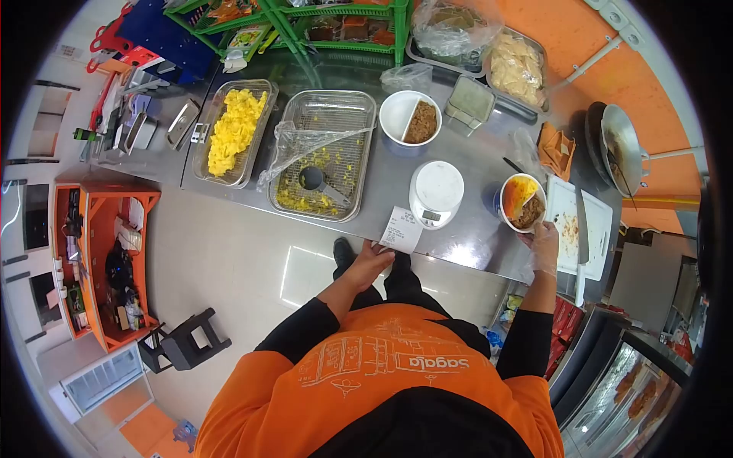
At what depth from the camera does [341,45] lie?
0.44m

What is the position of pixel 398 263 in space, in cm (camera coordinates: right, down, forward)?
(21.3, 12.5, 122.8)

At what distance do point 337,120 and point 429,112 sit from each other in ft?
0.71

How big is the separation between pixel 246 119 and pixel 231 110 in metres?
0.07

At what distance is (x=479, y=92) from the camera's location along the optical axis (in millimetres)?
410

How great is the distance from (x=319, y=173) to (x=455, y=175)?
295 millimetres

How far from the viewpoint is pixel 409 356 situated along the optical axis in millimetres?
265

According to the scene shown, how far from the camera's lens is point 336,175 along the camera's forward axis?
0.53 m

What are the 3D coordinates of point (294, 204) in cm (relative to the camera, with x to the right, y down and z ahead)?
(-14.6, -8.0, 52.5)

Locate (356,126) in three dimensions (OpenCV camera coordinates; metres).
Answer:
(-0.004, -0.265, 0.504)

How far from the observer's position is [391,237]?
52.3cm

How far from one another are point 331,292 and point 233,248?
3.858ft

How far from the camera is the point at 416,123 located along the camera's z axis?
1.434ft

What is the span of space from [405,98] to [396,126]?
0.230 feet

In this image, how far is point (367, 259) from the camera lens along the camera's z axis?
1.719 feet

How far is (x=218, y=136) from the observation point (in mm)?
514

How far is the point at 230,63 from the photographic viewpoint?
1.547ft

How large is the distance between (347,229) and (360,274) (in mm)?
119
